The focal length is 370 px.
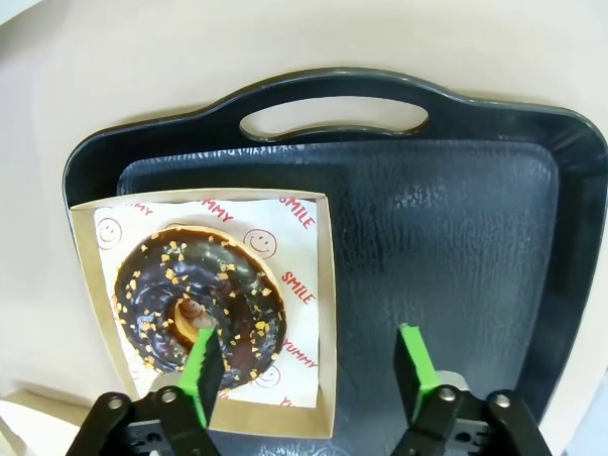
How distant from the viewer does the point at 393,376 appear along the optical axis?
0.21 m

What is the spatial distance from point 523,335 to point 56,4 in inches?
14.18

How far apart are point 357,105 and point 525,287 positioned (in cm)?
14.2

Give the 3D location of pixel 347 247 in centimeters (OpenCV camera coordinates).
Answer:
(2.2, 1.0, 18.8)

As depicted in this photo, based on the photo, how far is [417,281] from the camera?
0.19m

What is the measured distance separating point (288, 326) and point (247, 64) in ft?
0.43

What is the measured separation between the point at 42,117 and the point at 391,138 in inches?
8.22

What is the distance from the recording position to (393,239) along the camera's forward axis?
0.606ft

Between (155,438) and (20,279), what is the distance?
0.23 meters

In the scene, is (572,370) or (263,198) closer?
(263,198)

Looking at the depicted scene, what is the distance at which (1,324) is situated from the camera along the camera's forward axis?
24.6cm

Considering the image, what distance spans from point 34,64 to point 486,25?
26.4 cm

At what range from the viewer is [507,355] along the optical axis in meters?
0.20

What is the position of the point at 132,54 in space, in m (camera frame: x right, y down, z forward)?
(-0.092, -0.094, 0.168)

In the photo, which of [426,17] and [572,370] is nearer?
[426,17]

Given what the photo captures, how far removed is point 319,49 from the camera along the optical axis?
0.531ft

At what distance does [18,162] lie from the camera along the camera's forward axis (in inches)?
7.59

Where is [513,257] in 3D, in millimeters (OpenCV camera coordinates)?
(118, 16, 182)

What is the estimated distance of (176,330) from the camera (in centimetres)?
17.4

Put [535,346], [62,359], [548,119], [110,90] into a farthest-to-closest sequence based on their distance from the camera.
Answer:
[62,359], [535,346], [110,90], [548,119]

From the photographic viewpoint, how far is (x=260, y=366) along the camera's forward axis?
0.18 meters

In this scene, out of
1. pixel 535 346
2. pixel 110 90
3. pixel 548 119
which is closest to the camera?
pixel 548 119

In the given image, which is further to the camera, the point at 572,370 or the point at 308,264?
the point at 572,370
